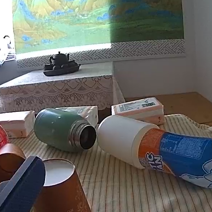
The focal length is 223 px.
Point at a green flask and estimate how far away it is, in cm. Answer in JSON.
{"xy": [65, 129], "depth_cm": 37.8}
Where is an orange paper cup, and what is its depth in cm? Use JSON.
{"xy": [65, 207], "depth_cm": 18.8}
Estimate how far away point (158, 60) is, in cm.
184.0
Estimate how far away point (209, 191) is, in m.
0.258
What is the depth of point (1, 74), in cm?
174.1
